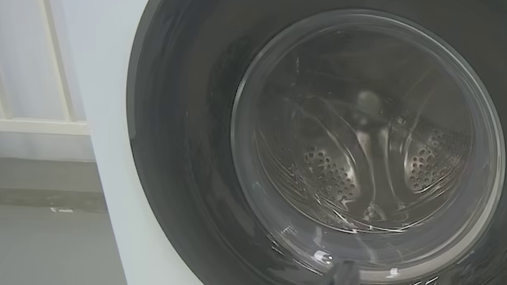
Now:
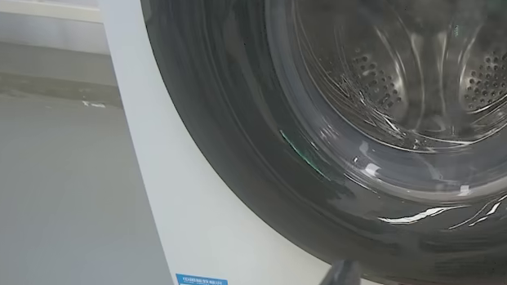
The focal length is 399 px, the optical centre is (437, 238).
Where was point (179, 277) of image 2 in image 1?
out of view
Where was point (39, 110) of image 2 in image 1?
[6, 219]
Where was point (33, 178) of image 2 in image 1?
out of view
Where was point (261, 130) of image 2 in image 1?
[232, 232]
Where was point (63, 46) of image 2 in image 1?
[30, 157]
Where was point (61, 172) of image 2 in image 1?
[32, 278]
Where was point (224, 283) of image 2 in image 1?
out of view
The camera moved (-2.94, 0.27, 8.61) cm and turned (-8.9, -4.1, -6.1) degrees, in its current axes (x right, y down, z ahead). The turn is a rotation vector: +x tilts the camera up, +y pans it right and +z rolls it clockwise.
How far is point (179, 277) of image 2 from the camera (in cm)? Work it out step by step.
Same point in image 1: out of view, so can't triangulate
Depth ≈ 53.5 cm
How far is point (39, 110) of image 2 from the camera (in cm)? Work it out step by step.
Same point in image 1: (6, 219)
Lens distortion: too large to triangulate
Depth ≈ 108.7 cm
